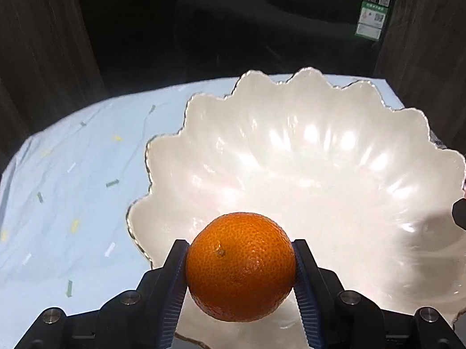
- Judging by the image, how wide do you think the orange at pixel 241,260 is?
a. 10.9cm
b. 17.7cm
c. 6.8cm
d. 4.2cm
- d. 4.2cm
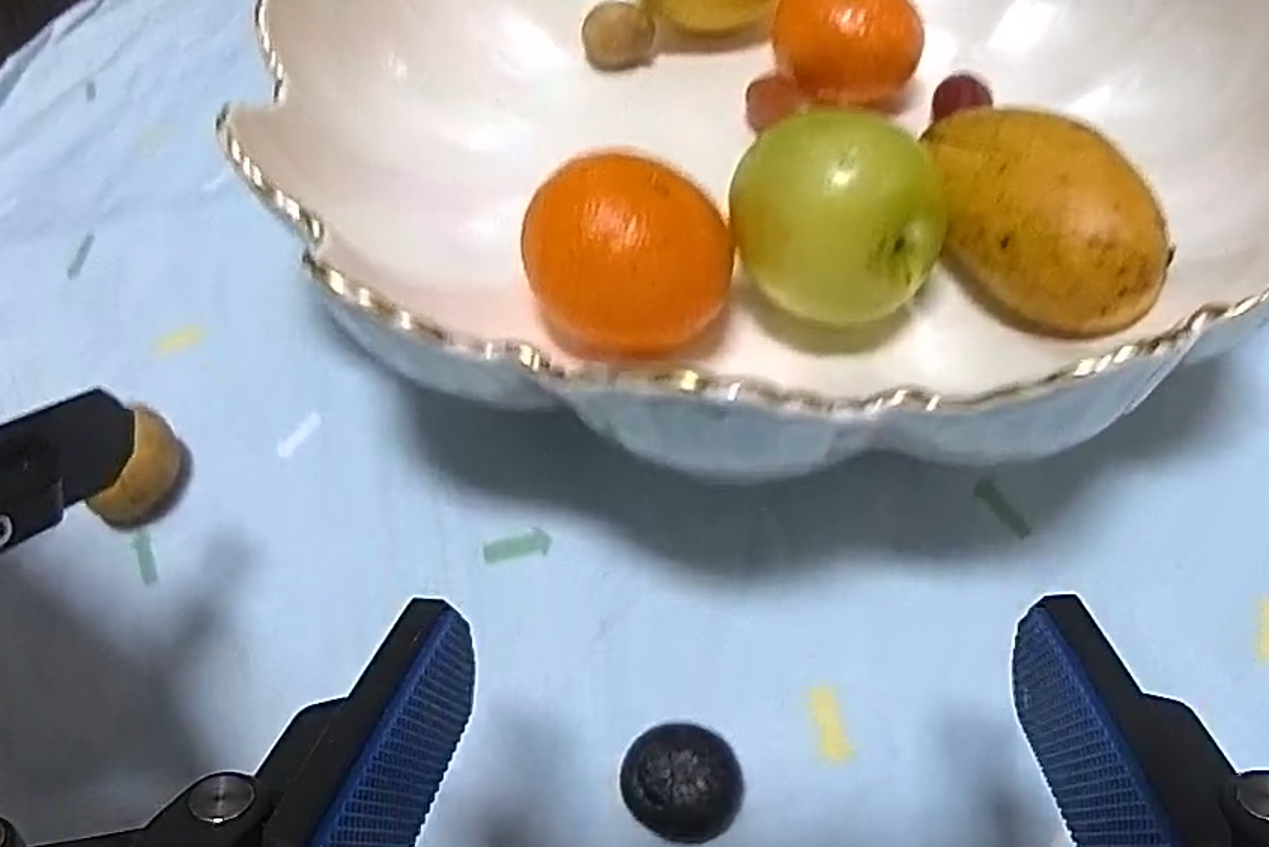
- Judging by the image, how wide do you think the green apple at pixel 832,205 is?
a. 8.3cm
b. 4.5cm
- b. 4.5cm
